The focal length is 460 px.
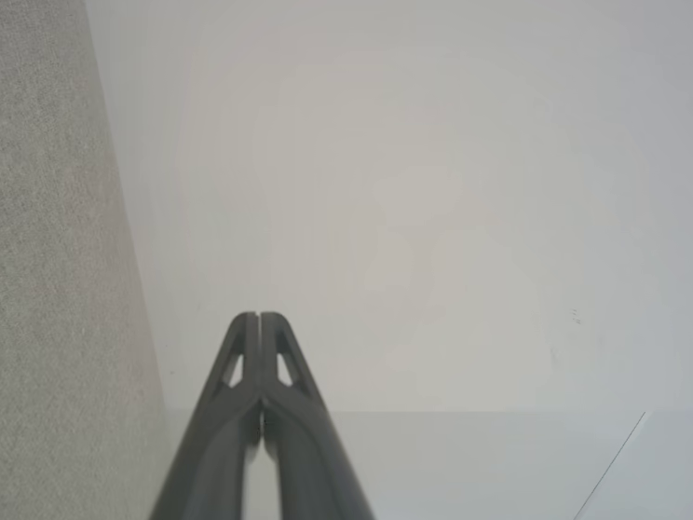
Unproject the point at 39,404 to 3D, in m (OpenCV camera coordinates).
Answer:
(-0.160, 0.077, 0.217)

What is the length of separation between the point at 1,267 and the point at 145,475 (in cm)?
29.1

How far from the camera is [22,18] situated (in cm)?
21.0

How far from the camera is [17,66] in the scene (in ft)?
0.669

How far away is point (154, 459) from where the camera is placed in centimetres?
42.7

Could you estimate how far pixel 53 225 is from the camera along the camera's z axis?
0.782 ft

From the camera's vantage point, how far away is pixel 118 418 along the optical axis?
0.336 m

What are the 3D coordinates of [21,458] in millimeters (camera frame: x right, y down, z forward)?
(-156, 98, 199)

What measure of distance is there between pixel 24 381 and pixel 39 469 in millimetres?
51

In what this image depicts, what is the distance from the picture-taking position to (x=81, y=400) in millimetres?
270

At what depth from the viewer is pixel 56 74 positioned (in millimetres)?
247

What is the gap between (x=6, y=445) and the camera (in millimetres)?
187

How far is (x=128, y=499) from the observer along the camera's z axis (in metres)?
0.354

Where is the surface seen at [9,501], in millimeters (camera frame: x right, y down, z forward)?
(-155, 114, 189)
